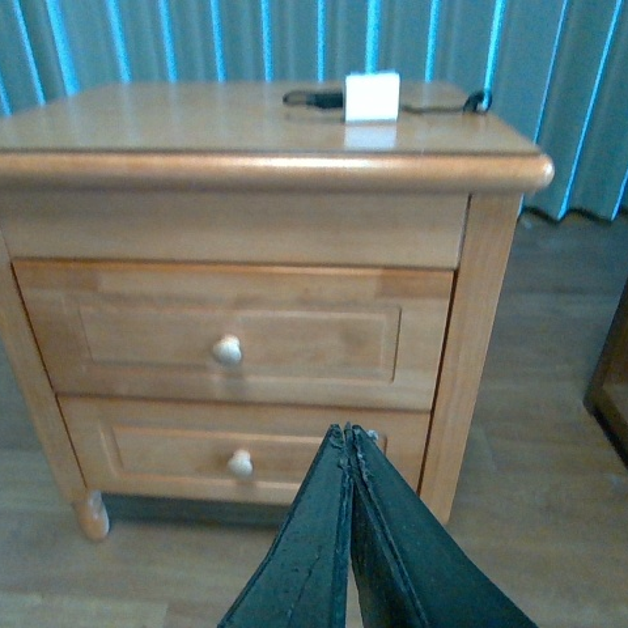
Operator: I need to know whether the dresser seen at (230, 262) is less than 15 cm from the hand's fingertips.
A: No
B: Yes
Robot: A
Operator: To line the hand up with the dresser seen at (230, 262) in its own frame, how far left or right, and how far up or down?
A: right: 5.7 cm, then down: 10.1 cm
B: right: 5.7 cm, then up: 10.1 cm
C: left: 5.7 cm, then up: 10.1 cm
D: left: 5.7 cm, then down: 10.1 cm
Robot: D
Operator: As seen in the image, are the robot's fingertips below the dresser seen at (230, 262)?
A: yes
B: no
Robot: A
